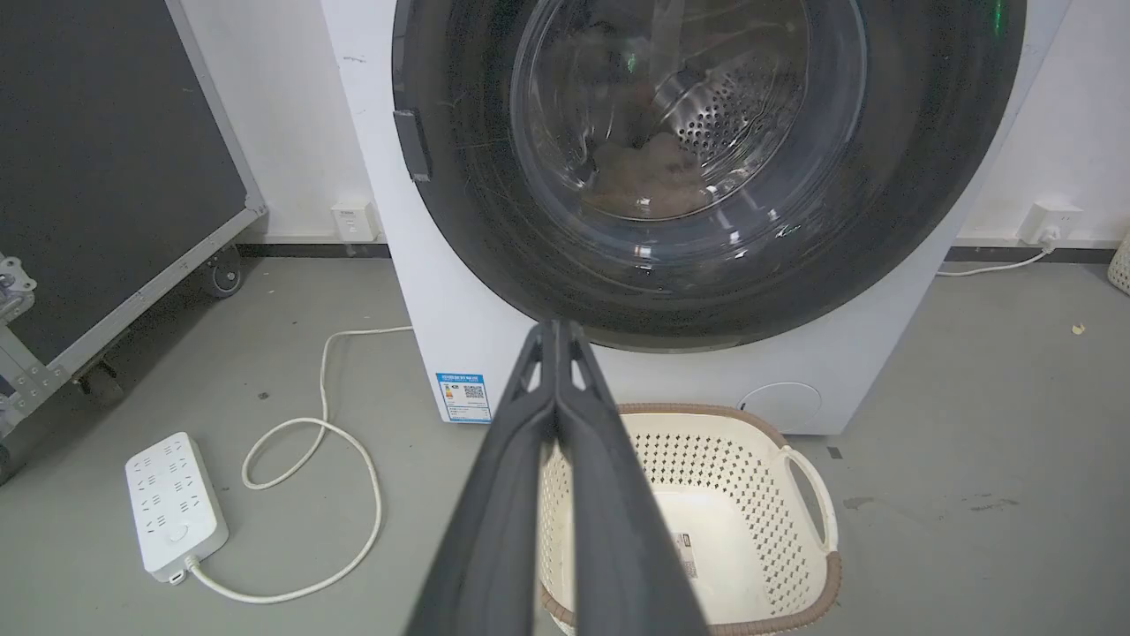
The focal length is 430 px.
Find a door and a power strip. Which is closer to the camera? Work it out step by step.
Door: pixel (477, 222), depth ≈ 42.6 cm
Power strip: pixel (172, 508), depth ≈ 58.3 cm
Compare the depths: 42.6 < 58.3
Answer: door
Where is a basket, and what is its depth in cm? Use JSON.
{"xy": [705, 413], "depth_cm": 53.5}
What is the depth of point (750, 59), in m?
0.378
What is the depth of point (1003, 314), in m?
0.869
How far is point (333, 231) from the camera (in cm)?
114.4
